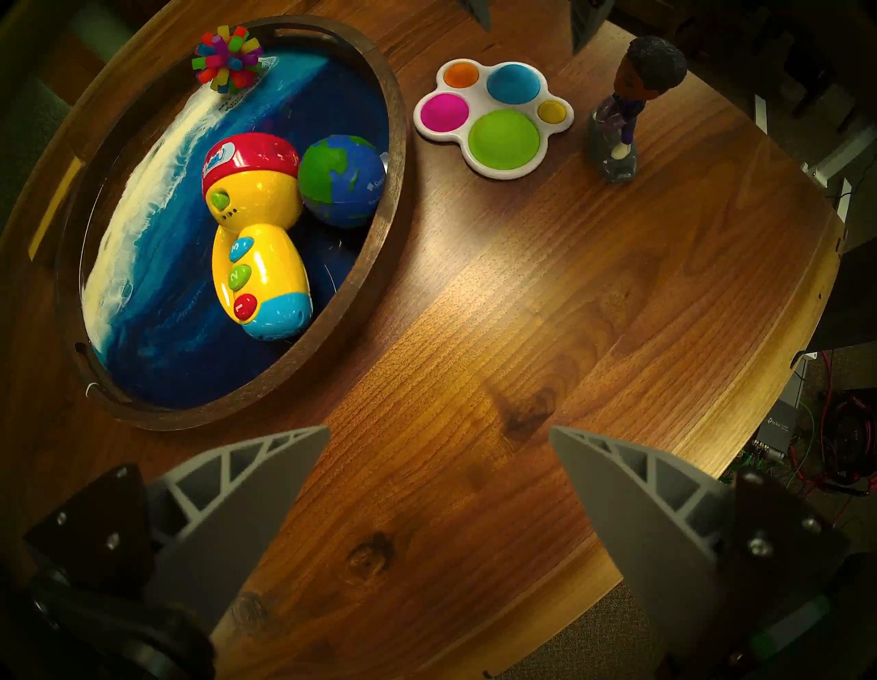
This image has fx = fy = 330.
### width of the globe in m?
0.058

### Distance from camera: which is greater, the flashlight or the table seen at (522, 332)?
table

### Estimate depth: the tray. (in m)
0.241

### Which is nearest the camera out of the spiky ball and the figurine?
figurine

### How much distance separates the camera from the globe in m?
0.209

